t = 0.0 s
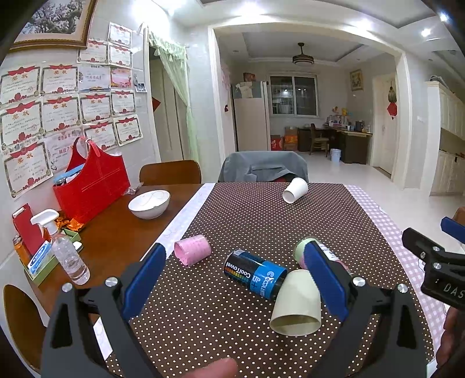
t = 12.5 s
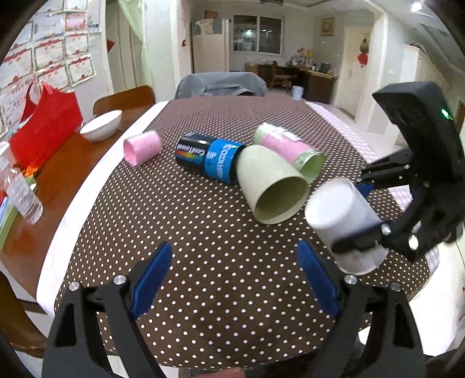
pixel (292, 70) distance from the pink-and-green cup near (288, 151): 481.8 cm
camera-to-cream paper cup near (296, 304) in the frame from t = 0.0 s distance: 21.1 cm
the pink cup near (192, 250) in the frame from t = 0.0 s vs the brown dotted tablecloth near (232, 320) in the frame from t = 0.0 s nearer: the brown dotted tablecloth
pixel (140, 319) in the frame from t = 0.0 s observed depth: 25.1 cm
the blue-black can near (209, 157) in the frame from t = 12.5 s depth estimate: 26.0 cm
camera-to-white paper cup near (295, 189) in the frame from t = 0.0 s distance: 60.9 cm
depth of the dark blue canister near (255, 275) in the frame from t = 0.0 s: 28.8 cm
